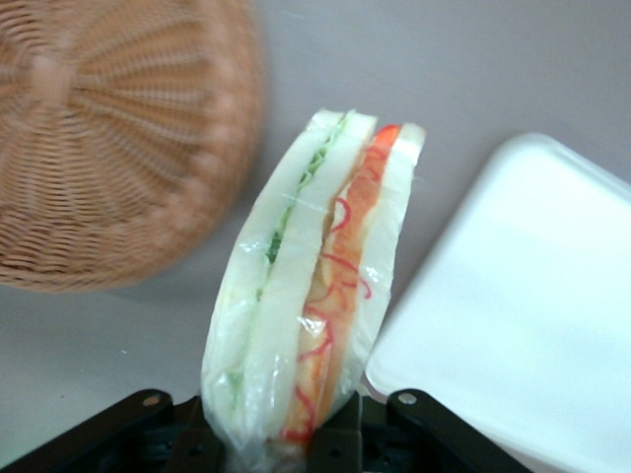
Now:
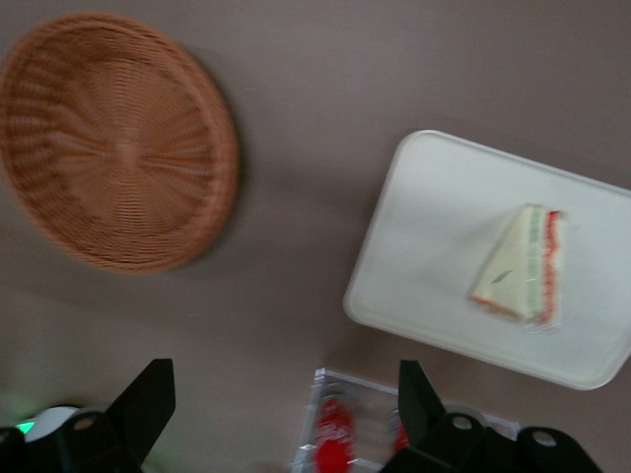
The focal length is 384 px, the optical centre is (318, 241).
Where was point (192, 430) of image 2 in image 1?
out of view
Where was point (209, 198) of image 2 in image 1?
[190, 183]
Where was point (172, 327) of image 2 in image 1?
[84, 367]
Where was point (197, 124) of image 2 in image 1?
[190, 52]
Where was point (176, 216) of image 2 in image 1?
[124, 201]
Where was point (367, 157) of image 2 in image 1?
[446, 163]
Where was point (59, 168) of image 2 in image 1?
out of view
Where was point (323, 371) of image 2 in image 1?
hidden
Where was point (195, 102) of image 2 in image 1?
[194, 13]
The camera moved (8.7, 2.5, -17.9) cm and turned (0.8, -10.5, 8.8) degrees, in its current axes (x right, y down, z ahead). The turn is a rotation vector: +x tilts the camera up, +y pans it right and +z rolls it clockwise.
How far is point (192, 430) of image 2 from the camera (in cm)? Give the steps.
Same point in image 1: out of view, so can't triangulate
Depth: about 64.3 cm
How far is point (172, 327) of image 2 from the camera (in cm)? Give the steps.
Same point in image 1: (84, 367)
Lens distortion: small
With the camera's turn undone = (84, 367) rotated by (-0.8, 10.5, -8.8) degrees = (190, 389)
Shift in y = 389 - 327 = 62 px
Pixels from centre = 389 - 241 = 148 px
Depth = (focal length * move down - pixels from centre * move ahead) / shift = (384 * 2.5 - 148 * (-17.9)) / 62 = (960 - (-2649.2)) / 62 = 3609.2 / 62 = 58.2 cm
